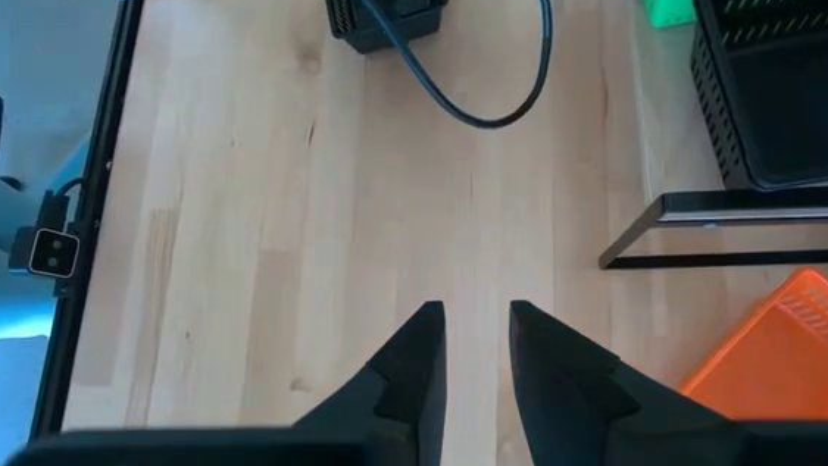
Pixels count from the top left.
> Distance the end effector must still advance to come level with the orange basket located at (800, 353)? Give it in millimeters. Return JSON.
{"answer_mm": 225}
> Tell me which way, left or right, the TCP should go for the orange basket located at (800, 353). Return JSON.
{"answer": "right"}
